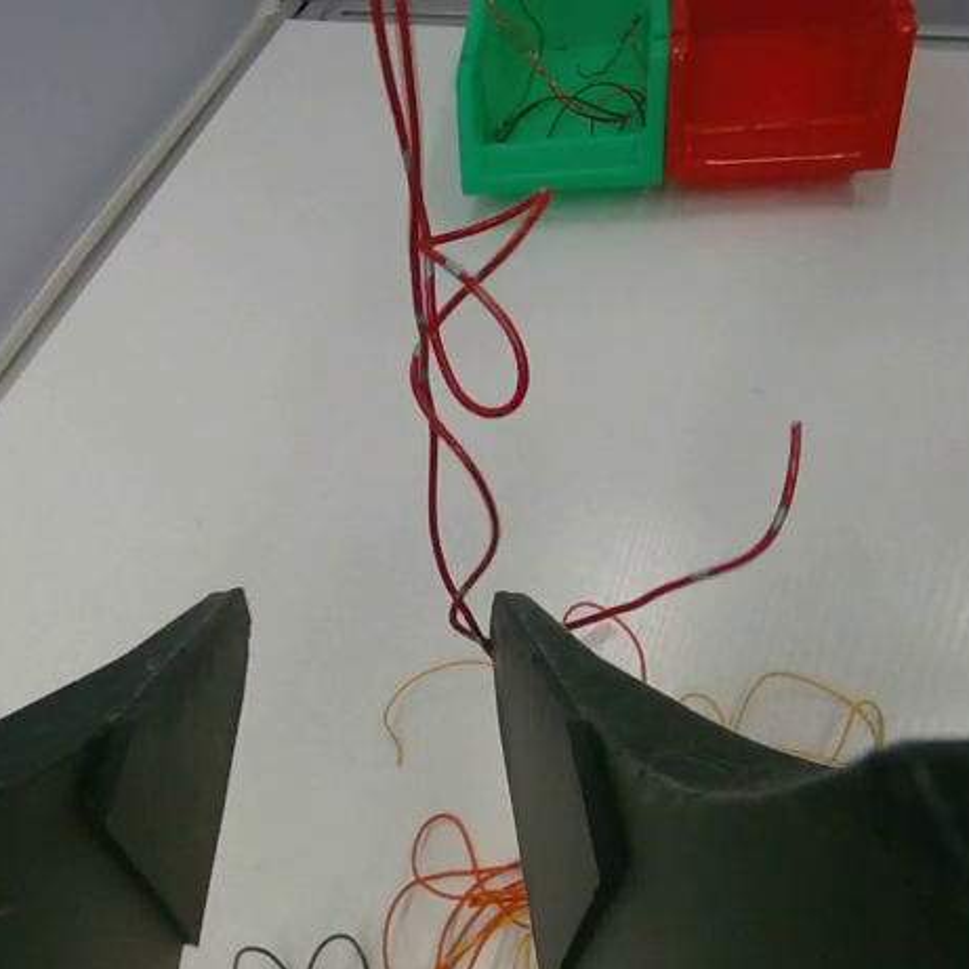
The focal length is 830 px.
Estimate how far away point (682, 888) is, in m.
0.055
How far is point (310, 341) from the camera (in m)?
0.516
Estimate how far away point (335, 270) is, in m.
0.541
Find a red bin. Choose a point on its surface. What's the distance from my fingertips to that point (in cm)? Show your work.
Where the fingertips would meet: pixel (368, 606), depth ≈ 14.9 cm
Red bin: pixel (785, 85), depth ≈ 52.3 cm
Forward = object depth - fingertip depth = 52.3 - 14.9 = 37.4 cm
Right of the fingertips ≈ 25.2 cm
Down from the fingertips ≈ -29.3 cm
Straight-line distance = √(forward² + right² + down²) = √(37.4² + 25.2² + (-29.3)²) = 53.8 cm
